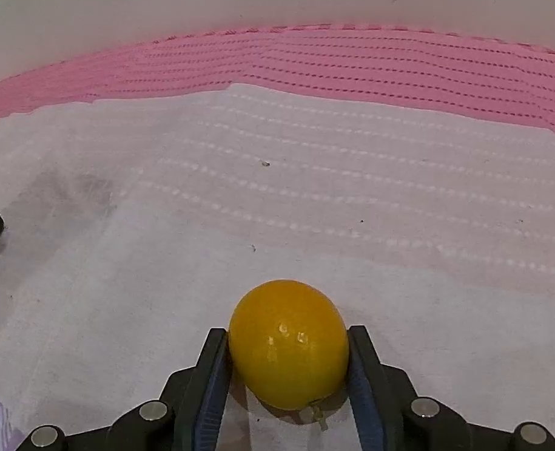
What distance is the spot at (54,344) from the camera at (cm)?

The spot at (54,344) lies at roughly 13.5 centimetres from the camera.

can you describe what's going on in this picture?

a black gripper reaches in from the bottom of the view, with a round yellow-orange fruit between its two fingers. below is a thin white covering with a few small dark specks on it, and a pink ridged material shows along the far edge. a bit of something purple peeks in at the bottom left corner.

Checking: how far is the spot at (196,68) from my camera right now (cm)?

The z-distance from the camera to the spot at (196,68) is 30.8 centimetres.

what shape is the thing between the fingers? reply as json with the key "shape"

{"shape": "round"}

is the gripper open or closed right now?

partly open, fingers around the fruit

